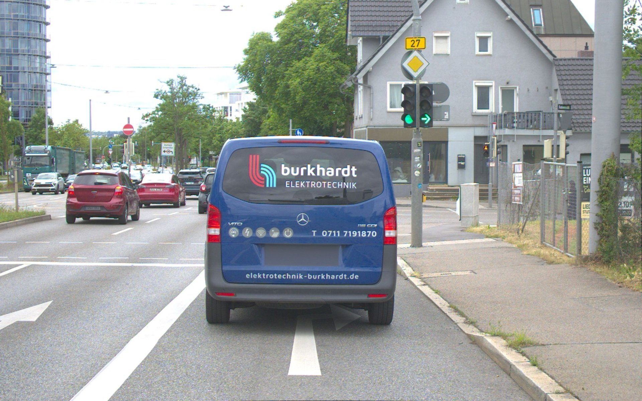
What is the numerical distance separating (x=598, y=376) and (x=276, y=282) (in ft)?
10.6

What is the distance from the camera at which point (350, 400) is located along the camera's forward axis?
306 inches

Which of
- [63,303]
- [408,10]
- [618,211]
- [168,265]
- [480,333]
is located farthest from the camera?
[408,10]

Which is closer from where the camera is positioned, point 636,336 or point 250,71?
point 636,336

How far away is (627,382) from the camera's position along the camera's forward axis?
7816mm

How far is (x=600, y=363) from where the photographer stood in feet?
28.5

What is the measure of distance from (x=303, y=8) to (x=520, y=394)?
71016mm

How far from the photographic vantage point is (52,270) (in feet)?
58.1

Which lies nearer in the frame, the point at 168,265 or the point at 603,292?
the point at 603,292

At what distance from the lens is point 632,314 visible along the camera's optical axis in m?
11.7

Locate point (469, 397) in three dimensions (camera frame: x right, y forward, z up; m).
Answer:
(1.05, 7.96, -1.39)

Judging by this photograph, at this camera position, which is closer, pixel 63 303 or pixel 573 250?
pixel 63 303

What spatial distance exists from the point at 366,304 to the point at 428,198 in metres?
46.6

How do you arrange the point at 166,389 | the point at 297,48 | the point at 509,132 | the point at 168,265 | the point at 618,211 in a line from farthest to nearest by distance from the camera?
1. the point at 297,48
2. the point at 509,132
3. the point at 168,265
4. the point at 618,211
5. the point at 166,389

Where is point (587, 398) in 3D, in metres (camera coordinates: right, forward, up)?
(1.72, 7.34, -1.29)

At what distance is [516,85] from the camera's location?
58029 millimetres

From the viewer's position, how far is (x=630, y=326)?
10.7m

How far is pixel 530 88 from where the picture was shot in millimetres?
58047

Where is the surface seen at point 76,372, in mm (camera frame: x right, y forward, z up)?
(-1846, 8740, -1332)

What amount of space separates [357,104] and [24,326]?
211 ft

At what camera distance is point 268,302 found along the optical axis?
10.2 meters

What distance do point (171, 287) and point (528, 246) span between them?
322 inches

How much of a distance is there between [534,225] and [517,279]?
11.7 m
